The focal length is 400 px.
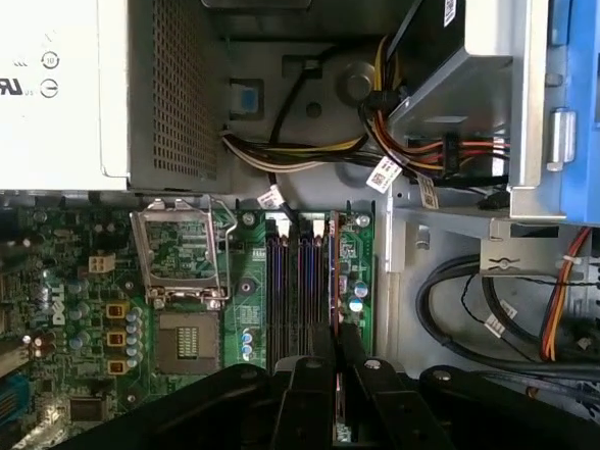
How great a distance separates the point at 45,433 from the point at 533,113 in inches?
12.92

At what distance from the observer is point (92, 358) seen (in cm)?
26.4

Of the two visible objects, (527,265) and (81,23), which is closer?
(81,23)

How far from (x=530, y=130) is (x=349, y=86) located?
0.564 feet

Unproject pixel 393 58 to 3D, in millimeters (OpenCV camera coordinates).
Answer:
(48, -85, 205)

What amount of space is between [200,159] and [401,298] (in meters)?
0.164

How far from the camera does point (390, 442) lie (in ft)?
0.252

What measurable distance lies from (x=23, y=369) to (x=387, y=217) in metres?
0.258

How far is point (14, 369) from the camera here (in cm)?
25.8

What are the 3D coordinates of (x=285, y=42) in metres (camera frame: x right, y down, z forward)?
(-0.009, -0.117, 0.258)

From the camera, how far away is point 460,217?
5.63 inches

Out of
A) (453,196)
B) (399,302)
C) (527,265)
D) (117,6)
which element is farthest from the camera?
(399,302)

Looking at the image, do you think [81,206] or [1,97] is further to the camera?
[81,206]

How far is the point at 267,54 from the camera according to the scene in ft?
0.850

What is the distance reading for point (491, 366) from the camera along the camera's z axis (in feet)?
0.874

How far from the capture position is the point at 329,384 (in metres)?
0.104

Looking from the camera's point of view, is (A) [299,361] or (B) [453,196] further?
(B) [453,196]

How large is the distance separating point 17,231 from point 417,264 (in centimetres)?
25.9

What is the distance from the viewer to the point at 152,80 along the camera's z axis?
0.129 meters

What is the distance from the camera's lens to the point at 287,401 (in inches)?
3.64

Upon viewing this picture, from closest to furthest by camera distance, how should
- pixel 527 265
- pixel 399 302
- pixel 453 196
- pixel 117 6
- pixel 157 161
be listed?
1. pixel 117 6
2. pixel 157 161
3. pixel 527 265
4. pixel 453 196
5. pixel 399 302

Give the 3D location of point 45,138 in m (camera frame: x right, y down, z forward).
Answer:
(-0.070, -0.024, 0.112)

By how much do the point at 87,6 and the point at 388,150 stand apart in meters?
0.149
